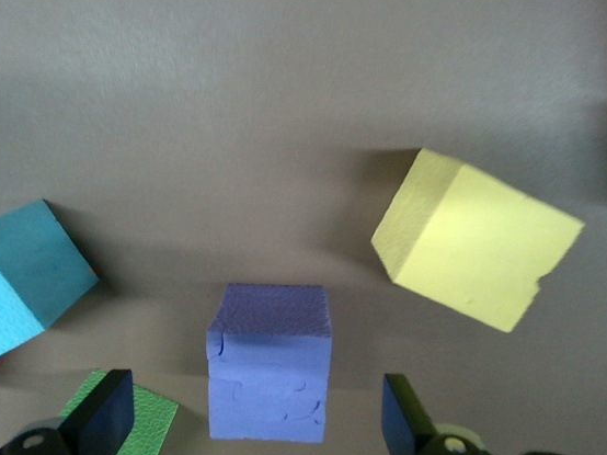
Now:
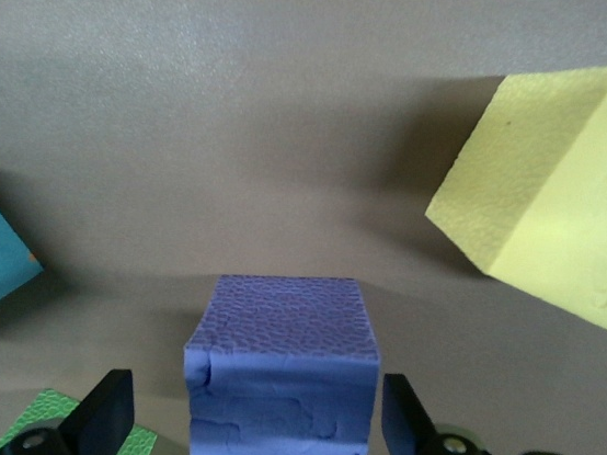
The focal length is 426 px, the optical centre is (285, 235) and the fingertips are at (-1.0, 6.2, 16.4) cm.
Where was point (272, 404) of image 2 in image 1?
[263, 367]
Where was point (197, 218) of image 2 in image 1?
[211, 243]
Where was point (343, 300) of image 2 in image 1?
[313, 301]
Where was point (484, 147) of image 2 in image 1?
[405, 198]
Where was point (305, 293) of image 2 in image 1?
[287, 295]
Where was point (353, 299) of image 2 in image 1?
[320, 300]
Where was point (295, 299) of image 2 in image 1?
[280, 300]
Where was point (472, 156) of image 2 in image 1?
[399, 202]
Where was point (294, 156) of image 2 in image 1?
[279, 201]
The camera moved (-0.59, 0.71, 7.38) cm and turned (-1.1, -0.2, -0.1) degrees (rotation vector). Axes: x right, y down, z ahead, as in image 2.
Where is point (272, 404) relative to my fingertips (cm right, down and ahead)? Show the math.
Same point in image 1: (263, 367)
Lens distortion: small
Corrected for the turn = (263, 367) rotated by (1.1, 0.2, 0.1) degrees = (264, 358)
Shift in y = 358 - 404 = -46 px
Pixels from centre = 358 - 235 = 123 px
Depth = (focal length × move down - pixels from centre × move ahead) / shift = (426 × 0.71 - 123 × 7.38) / (-46) = (302.46 - 907.74) / (-46) = -605.28 / (-46) = 13.2 cm
Right of the camera = (x - centre x) × depth / focal length = (272 - 285) × 13.2 / 426 = -0.4 cm
Down from the camera = (y - centre y) × depth / focal length = (404 - 235) × 13.2 / 426 = 5.2 cm
Offset = (right, down, depth) - fingertips = (-0.4, 5.2, 13.2) - (-1.0, 6.2, 16.4) = (0.6, -1.0, -3.2) cm
Between the fingers? maybe
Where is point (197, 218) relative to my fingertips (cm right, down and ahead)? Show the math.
Same point in image 1: (211, 243)
Lens distortion: small
Corrected for the turn = (211, 243) rotated by (1.1, 0.2, 0.1) degrees = (213, 235)
Shift in y = 235 - 218 = 17 px
Pixels from centre = 235 - 235 = 0 px
Depth = (focal length × move down - pixels from centre × move ahead) / shift = (426 × 0.71 - 0 × 7.38) / 17 = (302.46 - 0) / 17 = 302.46 / 17 = 17.8 cm
Right of the camera = (x - centre x) × depth / focal length = (197 - 285) × 17.8 / 426 = -3.7 cm
Down from the camera = (y - centre y) × depth / focal length = (218 - 235) × 17.8 / 426 = -0.7 cm
Offset = (right, down, depth) - fingertips = (-3.7, -0.7, 17.8) - (-1.0, 6.2, 16.4) = (-2.7, -6.9, 1.4) cm
Between the fingers? no
